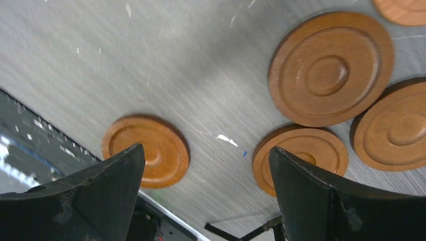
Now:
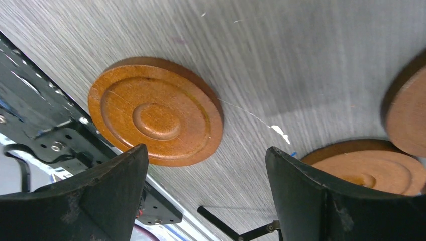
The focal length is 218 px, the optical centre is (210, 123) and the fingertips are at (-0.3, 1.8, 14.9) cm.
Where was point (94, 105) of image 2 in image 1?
[106, 154]
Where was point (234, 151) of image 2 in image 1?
[205, 163]
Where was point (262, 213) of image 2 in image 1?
[258, 216]
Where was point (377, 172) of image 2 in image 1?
[307, 148]
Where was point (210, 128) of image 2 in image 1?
[177, 149]
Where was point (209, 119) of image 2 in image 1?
[174, 142]
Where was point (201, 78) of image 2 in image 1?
[160, 118]
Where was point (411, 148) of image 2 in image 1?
[310, 122]
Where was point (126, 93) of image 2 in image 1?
[122, 139]
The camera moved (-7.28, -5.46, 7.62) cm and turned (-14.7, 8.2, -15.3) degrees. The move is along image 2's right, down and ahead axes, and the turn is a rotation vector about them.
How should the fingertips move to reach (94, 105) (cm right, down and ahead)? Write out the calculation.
Match in image 1: (106, 154)
Lens distortion: small
Corrected for the turn = (106, 154) rotated by (14.7, -8.2, 15.3) degrees = (66, 63)
Shift in y = 63 − 105 = -42 px
Pixels from centre = 63 − 123 = -60 px
Depth = (focal length × move down − pixels from centre × move ahead) ÷ shift = (218 × (-5.46) − (-60) × 7.62) ÷ (-42) = (-1190.28 − (-457.2)) ÷ (-42) = -733.08 ÷ (-42) = 17.5 cm
Right of the camera = (x − centre x) × depth ÷ focal length = (94 − 210) × 17.5 ÷ 218 = -9.3 cm
Down from the camera = (y − centre y) × depth ÷ focal length = (105 − 123) × 17.5 ÷ 218 = -1.4 cm
Offset = (right, down, depth) − fingertips = (-9.3, -1.4, 17.5) − (-0.3, 1.8, 14.9) = (-9.0, -3.2, 2.6) cm
Is that point where the fingertips would close? no
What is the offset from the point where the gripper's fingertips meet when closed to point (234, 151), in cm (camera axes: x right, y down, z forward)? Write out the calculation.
Match in image 1: (205, 163)
Lens distortion: small
Corrected for the turn = (205, 163) rotated by (14.7, -8.2, 15.3) degrees = (171, 100)
Shift in x = 171 − 234 = -63 px
Pixels from centre = 171 − 210 = -39 px
Depth = (focal length × move right − pixels from centre × move ahead) ÷ shift = (218 × (-7.28) − (-39) × 7.62) ÷ (-63) = (-1587.04 − (-297.18)) ÷ (-63) = -1289.86 ÷ (-63) = 20.5 cm
Right of the camera = (x − centre x) × depth ÷ focal length = (234 − 210) × 20.5 ÷ 218 = 2.3 cm
Down from the camera = (y − centre y) × depth ÷ focal length = (151 − 123) × 20.5 ÷ 218 = 2.6 cm
Offset = (right, down, depth) − fingertips = (2.3, 2.6, 20.5) − (-0.3, 1.8, 14.9) = (2.6, 0.8, 5.6) cm
Is that point where the fingertips would close? no
